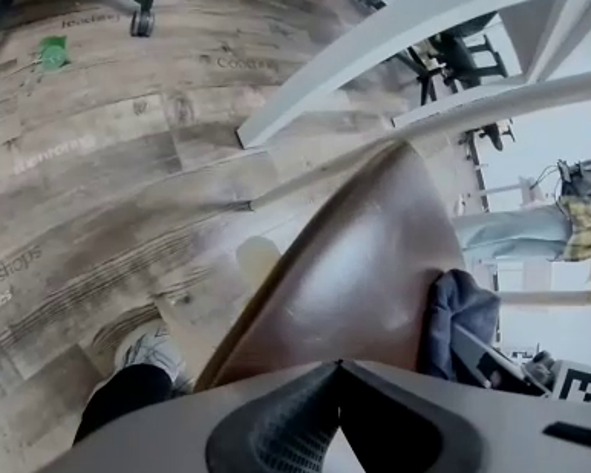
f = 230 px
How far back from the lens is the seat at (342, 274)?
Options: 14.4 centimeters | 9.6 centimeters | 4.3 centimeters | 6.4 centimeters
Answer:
14.4 centimeters
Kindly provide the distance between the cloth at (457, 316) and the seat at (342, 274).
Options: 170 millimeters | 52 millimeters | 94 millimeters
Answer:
170 millimeters
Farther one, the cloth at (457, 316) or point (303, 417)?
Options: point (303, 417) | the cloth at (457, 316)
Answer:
the cloth at (457, 316)
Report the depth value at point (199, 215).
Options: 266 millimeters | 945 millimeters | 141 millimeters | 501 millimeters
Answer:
501 millimeters
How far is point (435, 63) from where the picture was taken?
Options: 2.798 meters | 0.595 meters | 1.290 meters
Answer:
1.290 meters
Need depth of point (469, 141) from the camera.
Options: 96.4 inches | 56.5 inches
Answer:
96.4 inches
